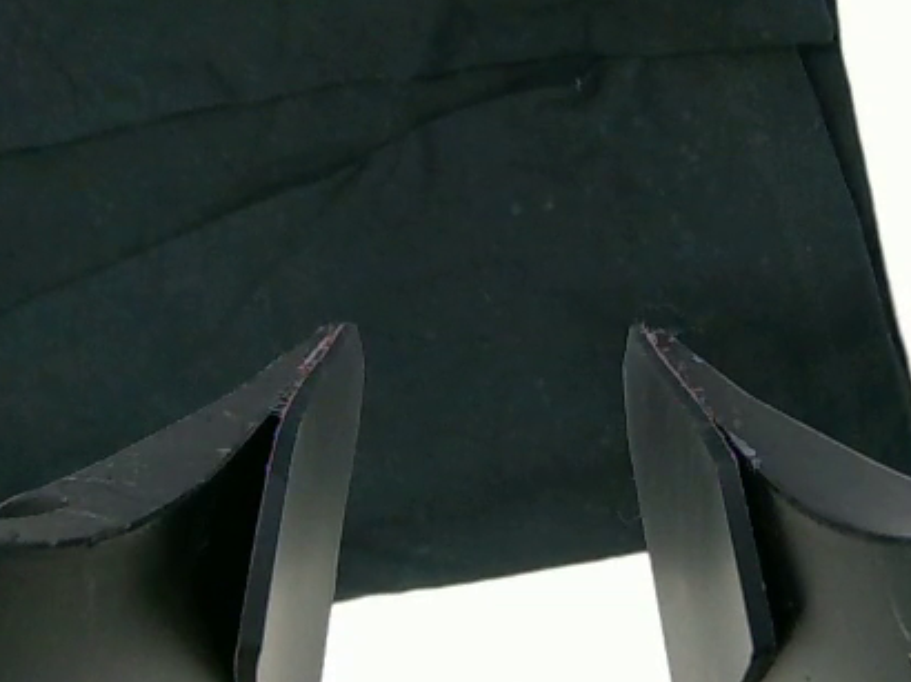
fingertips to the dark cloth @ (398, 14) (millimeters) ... 115
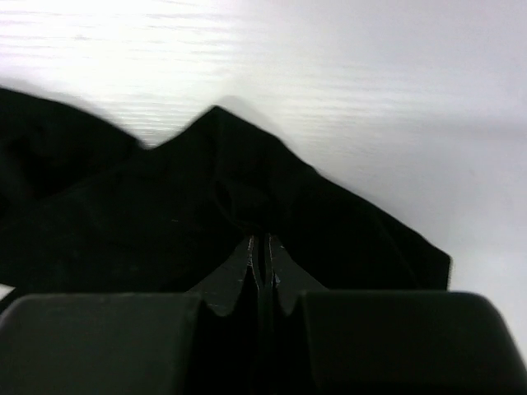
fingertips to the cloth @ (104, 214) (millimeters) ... 77
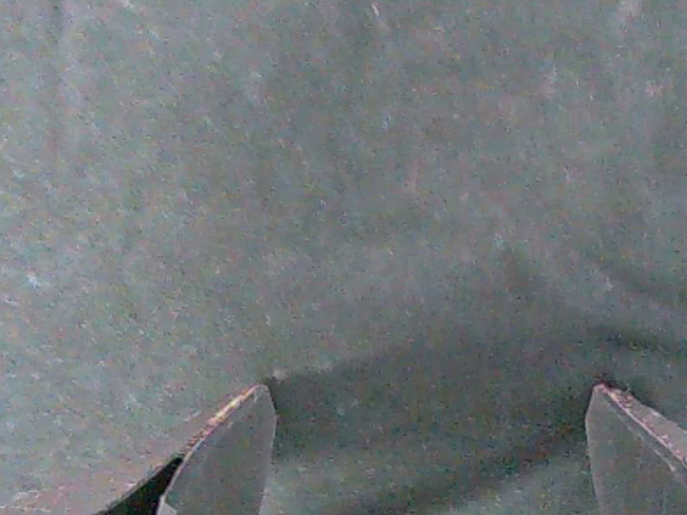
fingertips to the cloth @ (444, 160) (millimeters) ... 52
